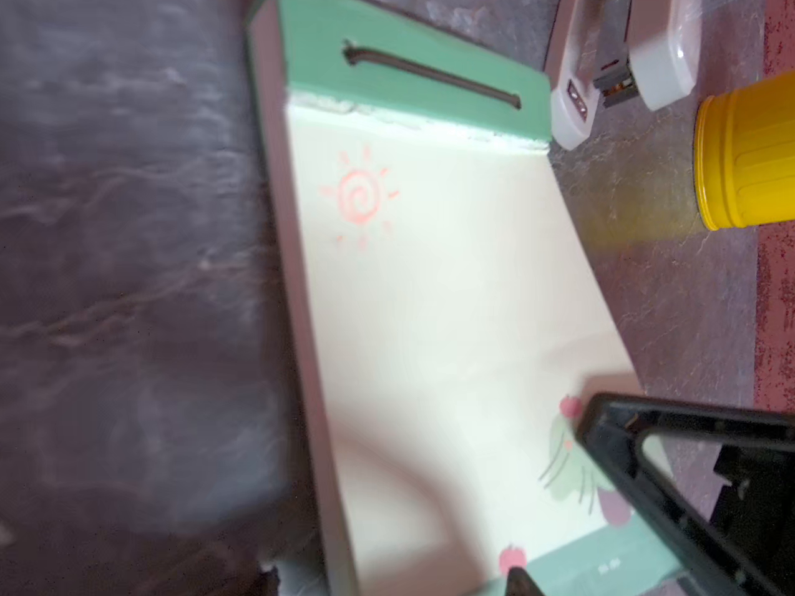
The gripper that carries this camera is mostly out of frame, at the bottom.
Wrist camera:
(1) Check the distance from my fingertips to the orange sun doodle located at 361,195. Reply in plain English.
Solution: Estimated at 8.3 centimeters.
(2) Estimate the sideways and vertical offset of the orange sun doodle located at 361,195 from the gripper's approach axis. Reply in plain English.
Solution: The gripper should go 0.7 centimeters to the left and 7.5 centimeters up.
